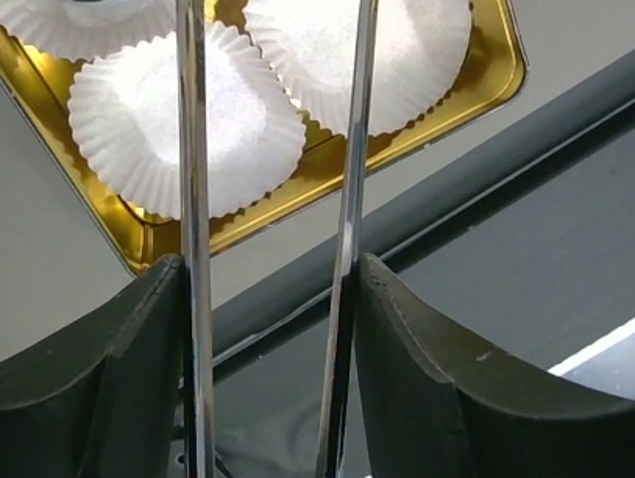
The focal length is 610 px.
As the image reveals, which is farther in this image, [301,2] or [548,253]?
[548,253]

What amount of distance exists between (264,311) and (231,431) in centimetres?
7.3

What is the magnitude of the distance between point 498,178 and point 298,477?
8.12 inches

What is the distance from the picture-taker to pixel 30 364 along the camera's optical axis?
8.1 centimetres

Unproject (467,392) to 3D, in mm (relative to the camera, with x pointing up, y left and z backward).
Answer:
(-17, -16, -69)

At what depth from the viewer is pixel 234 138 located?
245 millimetres

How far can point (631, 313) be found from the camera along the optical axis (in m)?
0.38

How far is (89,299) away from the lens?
0.956ft

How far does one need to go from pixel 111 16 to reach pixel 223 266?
0.434 ft

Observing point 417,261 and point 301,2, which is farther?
point 417,261

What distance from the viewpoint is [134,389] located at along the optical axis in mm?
94

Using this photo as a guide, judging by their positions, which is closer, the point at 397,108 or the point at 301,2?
the point at 301,2

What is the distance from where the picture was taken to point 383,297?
0.11 meters

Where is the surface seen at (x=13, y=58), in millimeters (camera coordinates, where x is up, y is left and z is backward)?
(63, 107, -201)

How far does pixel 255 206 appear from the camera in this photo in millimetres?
254

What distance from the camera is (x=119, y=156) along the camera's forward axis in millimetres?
239

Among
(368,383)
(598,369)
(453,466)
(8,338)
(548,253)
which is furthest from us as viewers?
(598,369)

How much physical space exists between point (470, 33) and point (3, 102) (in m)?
0.20

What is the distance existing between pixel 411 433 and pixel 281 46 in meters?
0.18

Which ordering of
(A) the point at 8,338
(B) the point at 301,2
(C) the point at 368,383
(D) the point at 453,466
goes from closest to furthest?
(D) the point at 453,466, (C) the point at 368,383, (B) the point at 301,2, (A) the point at 8,338

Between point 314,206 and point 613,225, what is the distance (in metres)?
0.17

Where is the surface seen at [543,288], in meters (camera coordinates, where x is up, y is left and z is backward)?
(-0.027, -0.125, -0.354)

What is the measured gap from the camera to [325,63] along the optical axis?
0.799 feet
